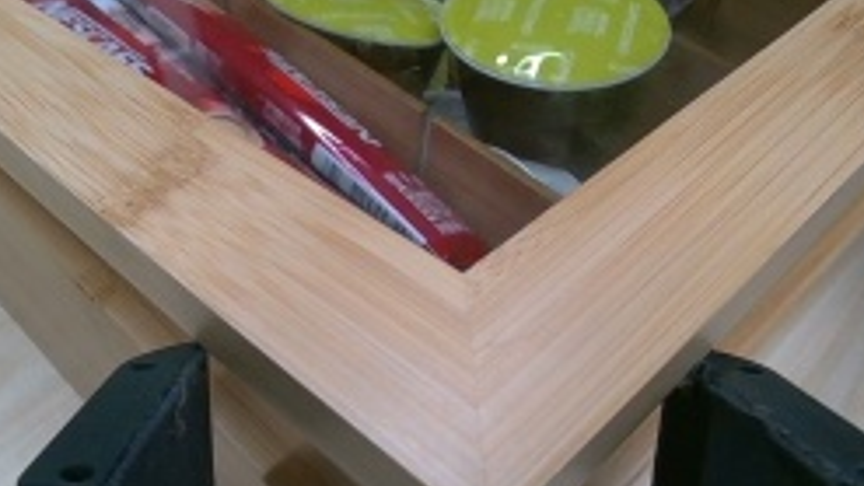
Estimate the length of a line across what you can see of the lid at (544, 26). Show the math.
Real size ≈ 5.2 cm
Edge pixels: (442, 26), (669, 26)
Apparent size = 669 − 442 = 227 px
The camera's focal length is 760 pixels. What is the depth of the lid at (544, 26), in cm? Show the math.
Depth = focal length × real size / apparent size = 760 × 5.2 / 227 = 17.4 cm
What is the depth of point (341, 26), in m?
0.179
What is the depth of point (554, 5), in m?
0.179
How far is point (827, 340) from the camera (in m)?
0.229
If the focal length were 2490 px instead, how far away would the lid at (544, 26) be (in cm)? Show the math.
Depth = focal length × real size / apparent size = 2490 × 5.2 / 227 = 57.0 cm
